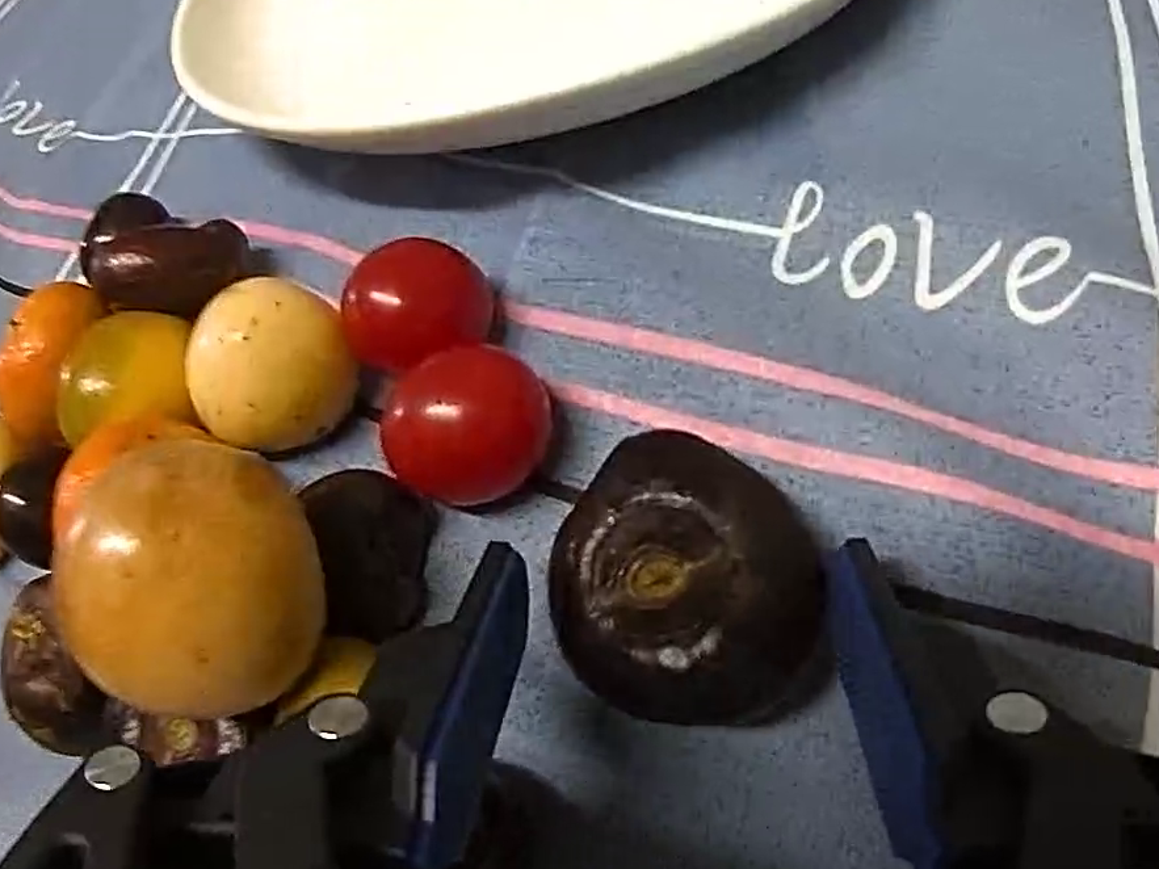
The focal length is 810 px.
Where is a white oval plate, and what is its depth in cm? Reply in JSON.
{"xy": [352, 17], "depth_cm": 23.9}
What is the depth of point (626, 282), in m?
0.170
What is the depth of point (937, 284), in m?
0.156
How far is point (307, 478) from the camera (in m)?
0.157
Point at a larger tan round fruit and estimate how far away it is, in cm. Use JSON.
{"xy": [192, 599], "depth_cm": 9.3}
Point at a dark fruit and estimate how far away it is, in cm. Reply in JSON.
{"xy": [680, 575], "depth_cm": 11.3}
